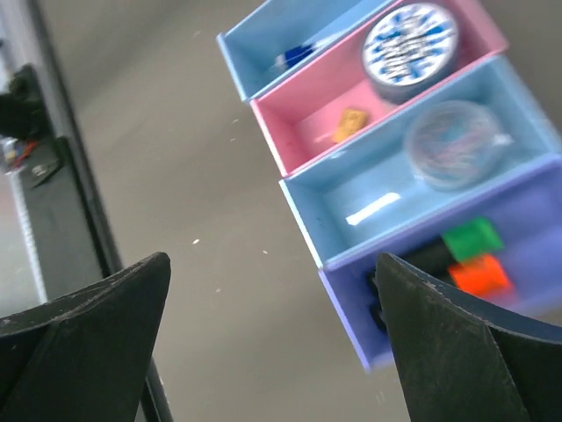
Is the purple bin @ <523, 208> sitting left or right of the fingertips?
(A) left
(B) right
B

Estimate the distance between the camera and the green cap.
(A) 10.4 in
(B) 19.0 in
A

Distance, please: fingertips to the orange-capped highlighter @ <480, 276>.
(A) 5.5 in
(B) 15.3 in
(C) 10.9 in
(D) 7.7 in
D

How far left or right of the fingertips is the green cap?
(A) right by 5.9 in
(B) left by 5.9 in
A

